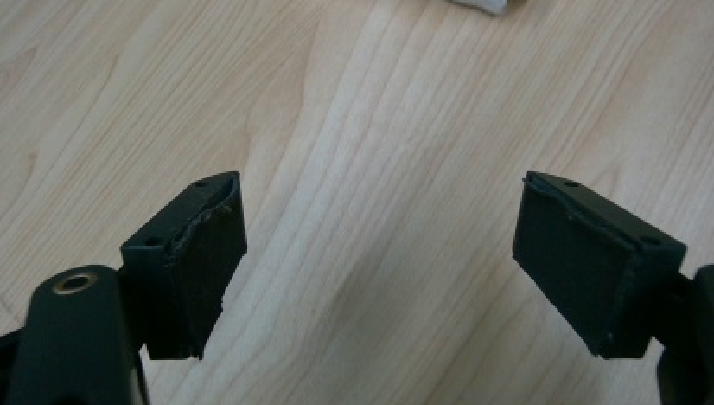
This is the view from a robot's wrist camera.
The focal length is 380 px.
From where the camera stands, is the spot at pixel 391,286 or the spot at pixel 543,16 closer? The spot at pixel 391,286.
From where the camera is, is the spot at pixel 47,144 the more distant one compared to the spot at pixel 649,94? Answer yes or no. Yes
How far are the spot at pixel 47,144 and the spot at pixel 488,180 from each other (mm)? Estimated: 211 millimetres.
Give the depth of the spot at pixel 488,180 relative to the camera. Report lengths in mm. Around 132 millimetres.
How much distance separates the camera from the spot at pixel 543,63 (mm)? 143 millimetres from the camera.
